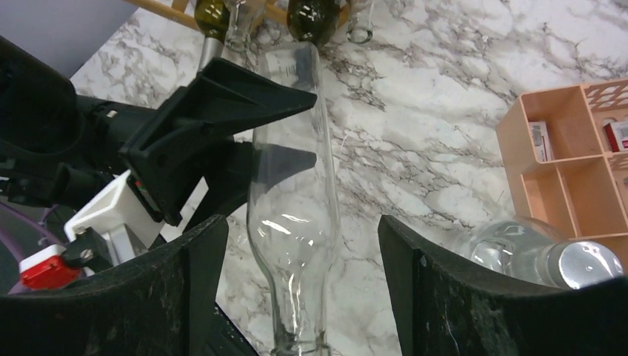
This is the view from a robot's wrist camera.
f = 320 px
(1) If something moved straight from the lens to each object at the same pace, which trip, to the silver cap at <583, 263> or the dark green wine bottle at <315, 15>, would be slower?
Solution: the dark green wine bottle
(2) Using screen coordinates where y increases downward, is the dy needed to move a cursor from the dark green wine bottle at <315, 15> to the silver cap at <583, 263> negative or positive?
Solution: positive
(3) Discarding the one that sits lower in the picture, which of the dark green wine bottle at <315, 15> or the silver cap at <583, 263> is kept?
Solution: the dark green wine bottle
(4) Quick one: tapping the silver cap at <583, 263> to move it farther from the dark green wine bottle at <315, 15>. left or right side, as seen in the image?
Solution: left
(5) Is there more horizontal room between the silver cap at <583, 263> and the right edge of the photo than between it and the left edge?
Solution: no
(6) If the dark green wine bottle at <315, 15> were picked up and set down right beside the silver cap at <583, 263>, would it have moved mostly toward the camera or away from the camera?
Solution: toward the camera
